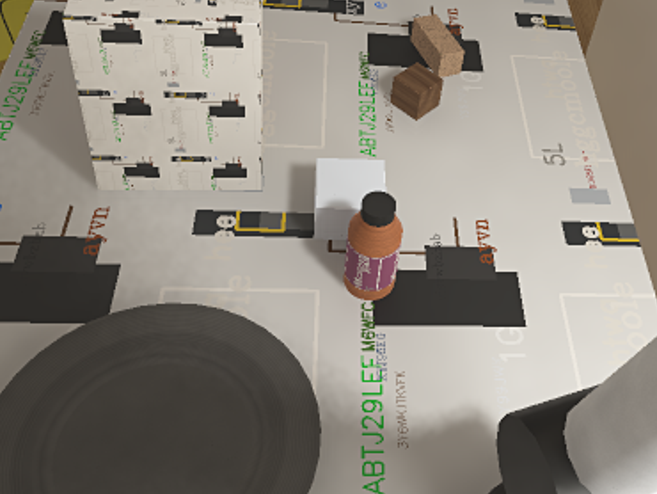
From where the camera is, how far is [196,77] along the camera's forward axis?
0.771 meters

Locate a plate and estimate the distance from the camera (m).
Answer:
(144, 461), 0.707 m

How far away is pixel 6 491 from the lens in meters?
0.684

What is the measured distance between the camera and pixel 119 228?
2.799ft

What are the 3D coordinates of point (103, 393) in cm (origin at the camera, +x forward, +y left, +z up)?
(74.2, 17.5, -11.4)

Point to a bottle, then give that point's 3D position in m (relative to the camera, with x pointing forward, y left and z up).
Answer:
[373, 247], at (0.750, -0.040, 0.000)

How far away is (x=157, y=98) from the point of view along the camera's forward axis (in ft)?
2.590

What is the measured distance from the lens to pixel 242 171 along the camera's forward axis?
34.11 inches

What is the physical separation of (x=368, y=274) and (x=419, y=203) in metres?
0.141

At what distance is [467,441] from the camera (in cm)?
72.4

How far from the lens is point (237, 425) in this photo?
2.382ft

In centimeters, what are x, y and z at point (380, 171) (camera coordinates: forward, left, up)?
(84.7, -5.2, 7.5)

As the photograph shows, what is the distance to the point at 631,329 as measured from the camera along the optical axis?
79.6cm

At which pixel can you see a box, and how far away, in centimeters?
(343, 192), 82.7 centimeters
